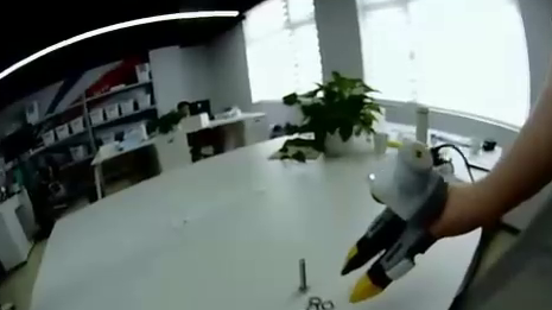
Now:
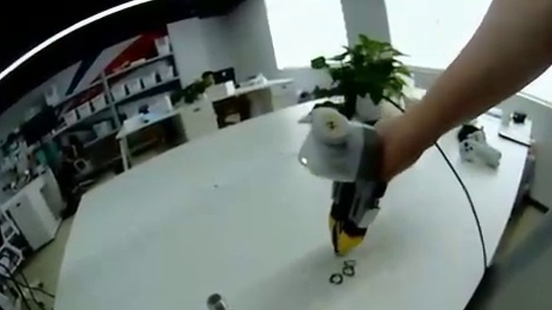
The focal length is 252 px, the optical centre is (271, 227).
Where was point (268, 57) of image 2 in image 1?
[244, 90]
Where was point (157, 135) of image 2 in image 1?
[129, 166]
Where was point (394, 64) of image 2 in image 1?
[365, 100]
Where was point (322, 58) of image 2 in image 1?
[294, 95]
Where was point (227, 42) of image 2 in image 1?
[204, 73]
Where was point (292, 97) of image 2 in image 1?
[264, 132]
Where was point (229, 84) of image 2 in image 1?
[204, 116]
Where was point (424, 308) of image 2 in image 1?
out of view
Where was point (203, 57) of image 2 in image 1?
[181, 87]
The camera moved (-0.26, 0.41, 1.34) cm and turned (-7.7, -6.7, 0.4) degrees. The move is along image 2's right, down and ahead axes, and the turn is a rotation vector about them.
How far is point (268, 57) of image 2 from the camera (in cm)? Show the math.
Same point in image 1: (244, 90)
Lens distortion: too large to triangulate
Depth by eye: about 364.9 cm
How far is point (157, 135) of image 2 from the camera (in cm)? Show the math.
Same point in image 1: (129, 166)
Lens distortion: too large to triangulate
Depth by eye: about 401.5 cm
